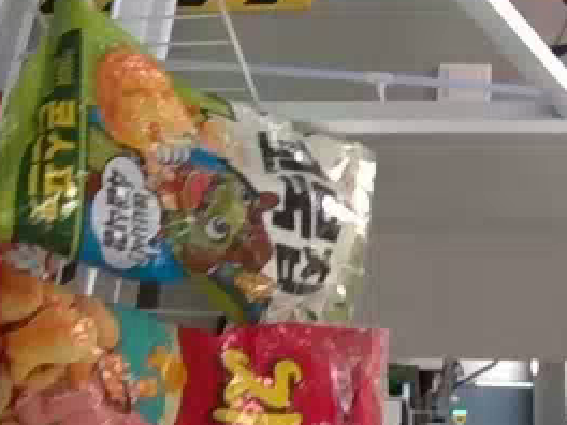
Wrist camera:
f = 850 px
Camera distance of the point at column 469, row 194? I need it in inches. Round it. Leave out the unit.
70
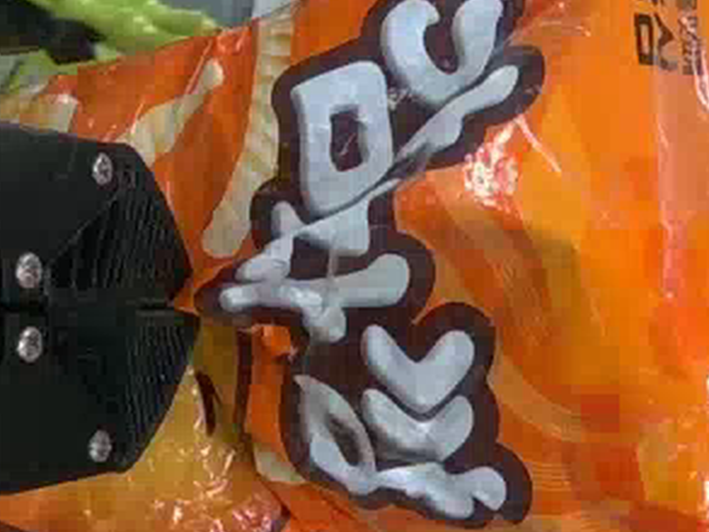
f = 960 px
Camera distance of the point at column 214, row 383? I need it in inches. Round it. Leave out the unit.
8
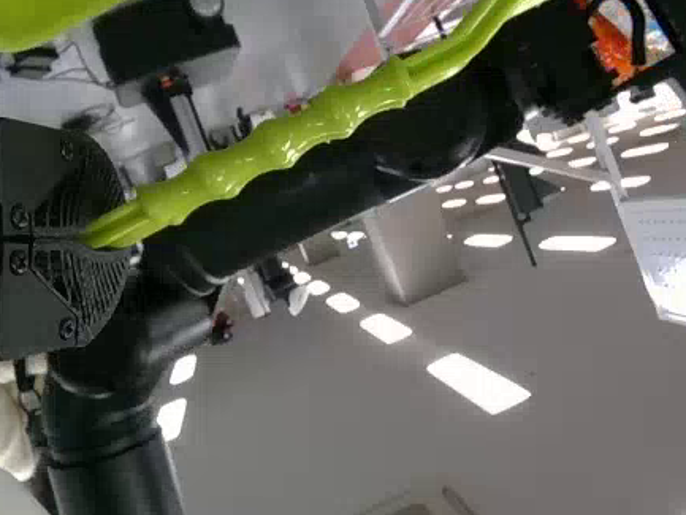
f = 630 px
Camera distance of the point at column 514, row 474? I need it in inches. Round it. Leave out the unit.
118
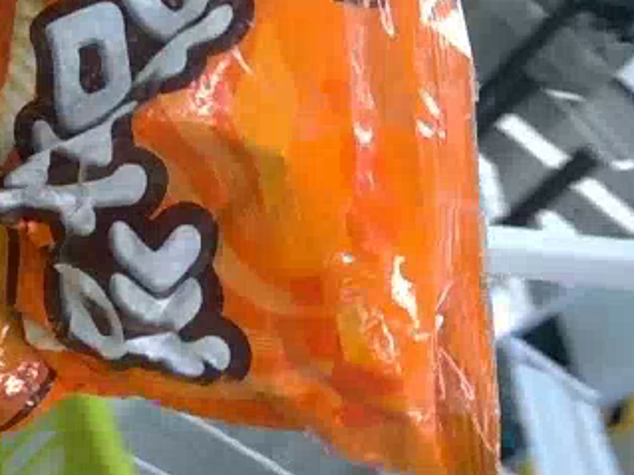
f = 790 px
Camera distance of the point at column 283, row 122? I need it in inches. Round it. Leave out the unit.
7
